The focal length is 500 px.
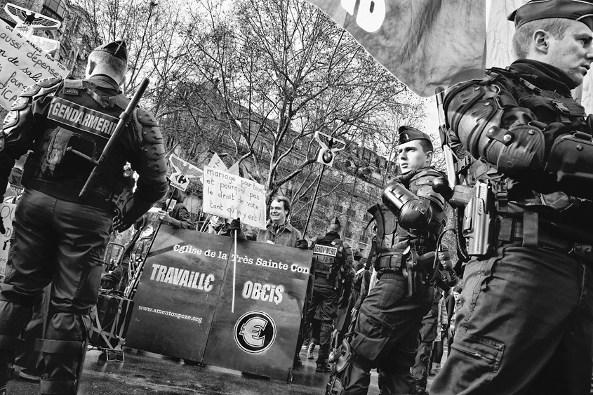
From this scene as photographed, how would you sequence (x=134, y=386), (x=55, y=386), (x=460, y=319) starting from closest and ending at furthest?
1. (x=460, y=319)
2. (x=55, y=386)
3. (x=134, y=386)

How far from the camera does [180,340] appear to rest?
20.1 ft

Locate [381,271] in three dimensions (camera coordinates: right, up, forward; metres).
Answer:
(0.69, -0.60, 4.09)

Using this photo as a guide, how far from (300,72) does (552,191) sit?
778 inches

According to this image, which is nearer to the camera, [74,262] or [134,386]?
[74,262]

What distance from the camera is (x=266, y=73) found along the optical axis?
2130 cm

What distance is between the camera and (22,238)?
10.9 ft

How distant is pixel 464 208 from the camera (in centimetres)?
235

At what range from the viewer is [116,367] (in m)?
5.23

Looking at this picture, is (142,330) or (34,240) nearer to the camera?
(34,240)

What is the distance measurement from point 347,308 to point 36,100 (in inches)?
319

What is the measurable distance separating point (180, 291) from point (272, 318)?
1.23 meters

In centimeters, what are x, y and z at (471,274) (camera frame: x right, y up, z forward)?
(77, -34, 222)

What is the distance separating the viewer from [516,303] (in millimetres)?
1977

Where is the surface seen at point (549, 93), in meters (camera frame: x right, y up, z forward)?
(1.16, 0.48, 2.31)

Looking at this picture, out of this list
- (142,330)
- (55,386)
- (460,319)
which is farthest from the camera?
(142,330)

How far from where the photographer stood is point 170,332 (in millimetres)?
6172

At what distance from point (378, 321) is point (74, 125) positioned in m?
2.57

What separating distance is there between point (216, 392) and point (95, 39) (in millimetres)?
19909

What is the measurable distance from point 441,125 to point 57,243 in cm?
257

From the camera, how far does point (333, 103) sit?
21922mm

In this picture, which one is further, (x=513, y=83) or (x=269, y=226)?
(x=269, y=226)

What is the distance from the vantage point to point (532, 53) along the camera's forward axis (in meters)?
2.44
